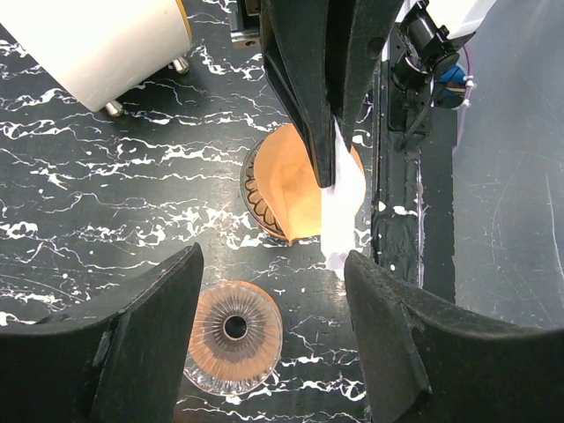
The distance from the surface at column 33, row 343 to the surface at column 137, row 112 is 56 centimetres.
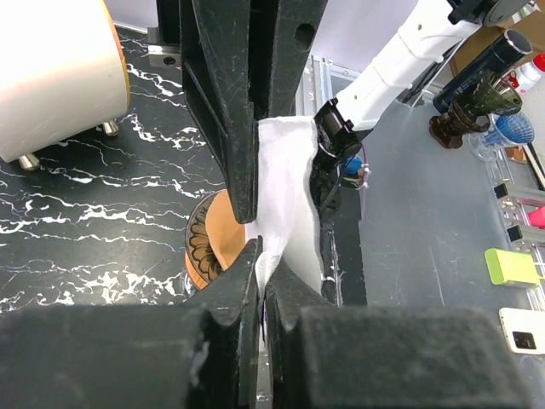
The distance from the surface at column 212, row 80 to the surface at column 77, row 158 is 48 centimetres.
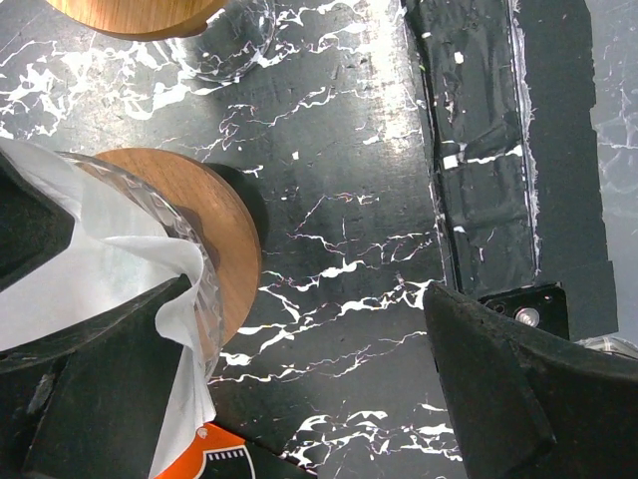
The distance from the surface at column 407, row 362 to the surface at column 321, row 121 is 21 centimetres.
